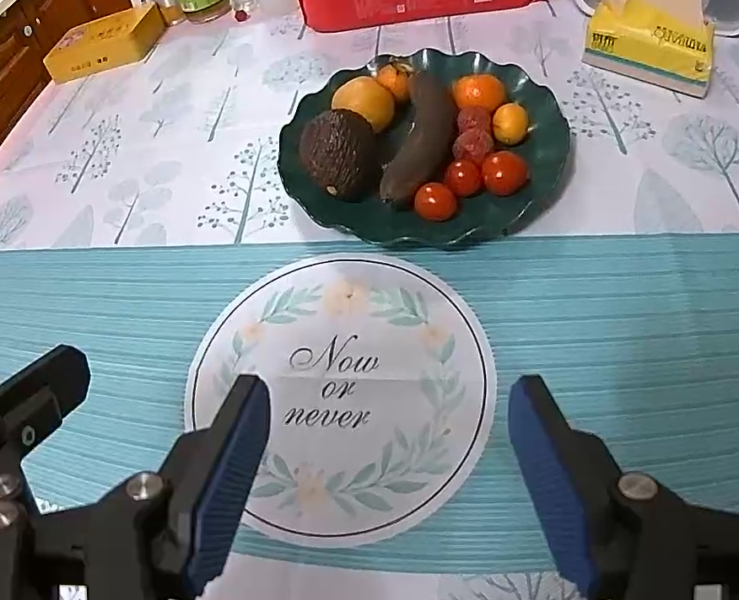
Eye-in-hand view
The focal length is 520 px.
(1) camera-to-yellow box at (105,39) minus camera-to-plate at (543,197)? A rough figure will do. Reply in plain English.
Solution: Around 22 cm deeper.
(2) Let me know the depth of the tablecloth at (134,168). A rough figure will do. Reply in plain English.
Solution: 48 cm or so.
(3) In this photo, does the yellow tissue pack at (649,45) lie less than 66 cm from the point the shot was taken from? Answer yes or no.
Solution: Yes.
